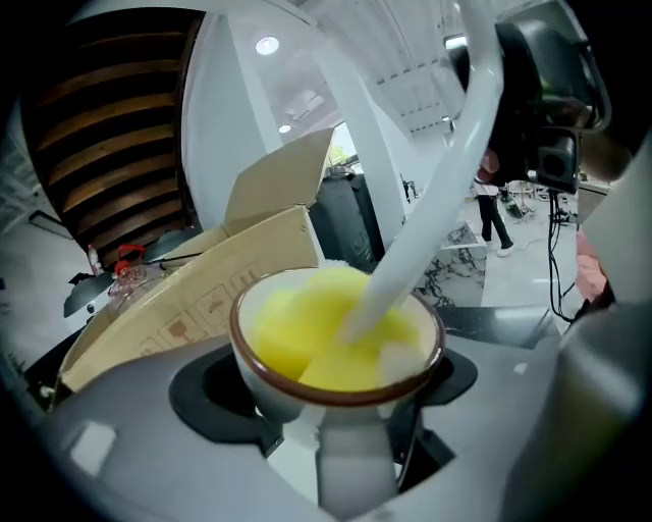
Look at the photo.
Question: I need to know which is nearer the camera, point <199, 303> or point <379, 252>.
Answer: Point <199, 303>

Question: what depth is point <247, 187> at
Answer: Approx. 0.528 meters

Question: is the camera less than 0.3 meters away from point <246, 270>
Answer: Yes

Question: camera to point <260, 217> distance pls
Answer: Approx. 0.429 meters

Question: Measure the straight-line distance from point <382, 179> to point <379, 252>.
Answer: Approx. 0.640 meters

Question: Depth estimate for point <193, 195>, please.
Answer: Approx. 1.437 meters

